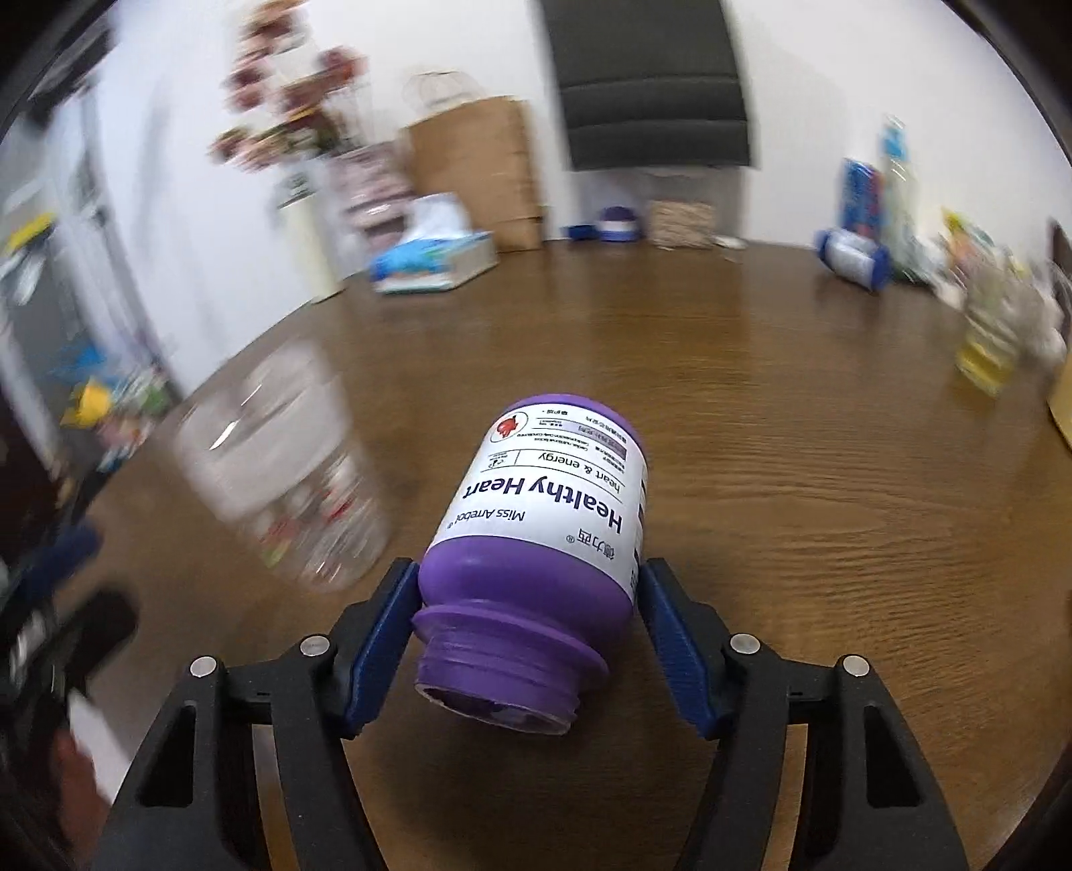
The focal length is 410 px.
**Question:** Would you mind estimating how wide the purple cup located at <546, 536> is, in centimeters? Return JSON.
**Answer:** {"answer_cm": 5.5}

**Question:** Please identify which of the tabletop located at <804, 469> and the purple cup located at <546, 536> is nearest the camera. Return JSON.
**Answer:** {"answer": "purple cup"}

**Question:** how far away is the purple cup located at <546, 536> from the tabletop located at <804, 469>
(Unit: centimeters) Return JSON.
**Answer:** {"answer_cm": 15.4}

